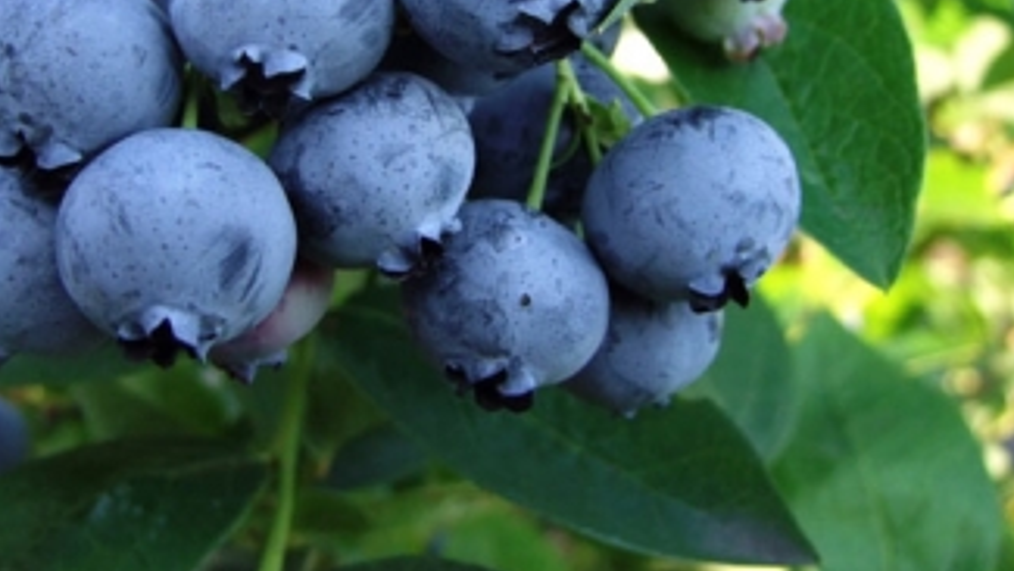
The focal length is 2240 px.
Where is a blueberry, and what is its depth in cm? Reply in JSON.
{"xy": [176, 241], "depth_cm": 15.9}
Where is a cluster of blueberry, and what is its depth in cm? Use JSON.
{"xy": [369, 76], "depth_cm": 17.1}
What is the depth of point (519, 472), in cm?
20.3
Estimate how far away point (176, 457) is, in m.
0.221
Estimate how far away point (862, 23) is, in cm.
20.1
